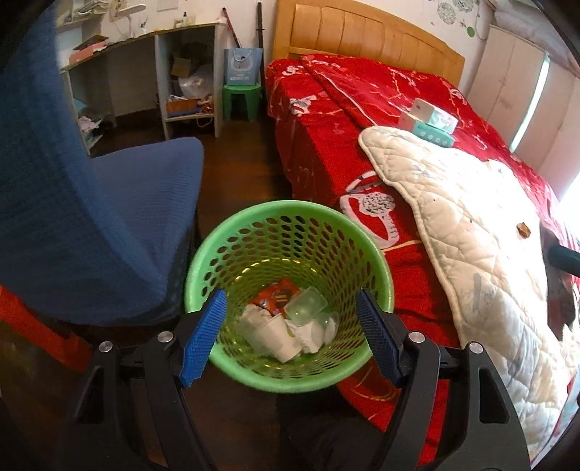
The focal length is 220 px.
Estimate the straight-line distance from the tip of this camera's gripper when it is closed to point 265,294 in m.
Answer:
0.37

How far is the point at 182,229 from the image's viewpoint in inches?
12.94

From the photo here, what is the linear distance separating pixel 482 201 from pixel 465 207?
0.360ft

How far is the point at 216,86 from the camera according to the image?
108.3 centimetres

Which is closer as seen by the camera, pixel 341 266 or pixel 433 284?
pixel 433 284

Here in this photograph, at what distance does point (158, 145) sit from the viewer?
1.448 feet

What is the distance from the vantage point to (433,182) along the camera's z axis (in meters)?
0.31

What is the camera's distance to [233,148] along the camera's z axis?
4.073 ft

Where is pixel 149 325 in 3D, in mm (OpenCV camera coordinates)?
(-223, 143, 277)

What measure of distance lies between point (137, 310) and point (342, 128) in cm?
59.6

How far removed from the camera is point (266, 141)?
1.32 meters

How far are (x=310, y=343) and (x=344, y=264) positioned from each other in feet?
0.56

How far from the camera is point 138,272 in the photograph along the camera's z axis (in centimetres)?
18.4

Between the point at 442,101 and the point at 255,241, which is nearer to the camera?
the point at 255,241

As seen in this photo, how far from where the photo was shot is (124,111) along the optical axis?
131.8 cm

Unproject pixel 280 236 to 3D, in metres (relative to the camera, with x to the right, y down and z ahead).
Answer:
(-0.019, 0.004, 0.391)

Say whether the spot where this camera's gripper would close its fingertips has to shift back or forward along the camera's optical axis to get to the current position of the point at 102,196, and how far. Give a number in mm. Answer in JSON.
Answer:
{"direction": "back", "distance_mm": 19}

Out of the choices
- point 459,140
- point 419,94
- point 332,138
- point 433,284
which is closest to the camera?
point 433,284

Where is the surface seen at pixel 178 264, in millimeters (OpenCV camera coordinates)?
(-174, 46, 309)

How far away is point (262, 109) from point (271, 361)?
1652mm

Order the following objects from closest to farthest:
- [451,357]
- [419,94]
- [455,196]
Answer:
1. [451,357]
2. [455,196]
3. [419,94]

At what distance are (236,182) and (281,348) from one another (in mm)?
878

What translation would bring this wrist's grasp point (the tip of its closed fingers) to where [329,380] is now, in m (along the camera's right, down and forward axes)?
(0.042, 0.125, 0.074)

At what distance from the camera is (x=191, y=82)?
1.04 meters

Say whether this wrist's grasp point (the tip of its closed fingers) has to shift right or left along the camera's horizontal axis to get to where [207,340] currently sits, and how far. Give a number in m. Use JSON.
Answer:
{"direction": "left", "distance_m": 0.037}

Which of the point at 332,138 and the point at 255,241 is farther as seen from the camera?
the point at 332,138

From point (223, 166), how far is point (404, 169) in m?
0.99
